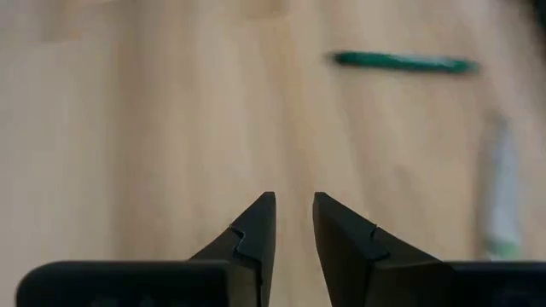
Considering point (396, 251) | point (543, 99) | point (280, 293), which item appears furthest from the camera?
point (543, 99)

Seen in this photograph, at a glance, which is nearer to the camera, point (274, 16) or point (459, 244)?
point (459, 244)

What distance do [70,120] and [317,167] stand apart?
153 millimetres

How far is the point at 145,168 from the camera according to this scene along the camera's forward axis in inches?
6.32

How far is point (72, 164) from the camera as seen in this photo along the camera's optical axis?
0.532 feet

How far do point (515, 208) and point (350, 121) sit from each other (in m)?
0.10

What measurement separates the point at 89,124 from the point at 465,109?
0.23 meters

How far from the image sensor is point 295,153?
16.1cm

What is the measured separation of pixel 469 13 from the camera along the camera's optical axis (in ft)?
0.59

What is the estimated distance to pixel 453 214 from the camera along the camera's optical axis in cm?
15.1

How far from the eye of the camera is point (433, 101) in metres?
0.17

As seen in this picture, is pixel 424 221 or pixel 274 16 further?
pixel 274 16

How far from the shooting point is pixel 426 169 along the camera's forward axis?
157 mm

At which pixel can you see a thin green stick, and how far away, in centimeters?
(401, 60), 16.8 centimeters

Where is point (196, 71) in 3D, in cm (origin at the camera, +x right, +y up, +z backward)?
(-4.6, 5.3, -17.4)

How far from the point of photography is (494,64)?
0.17 metres

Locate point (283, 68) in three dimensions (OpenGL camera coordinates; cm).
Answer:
(0.8, 5.4, -17.3)

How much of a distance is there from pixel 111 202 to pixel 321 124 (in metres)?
0.13
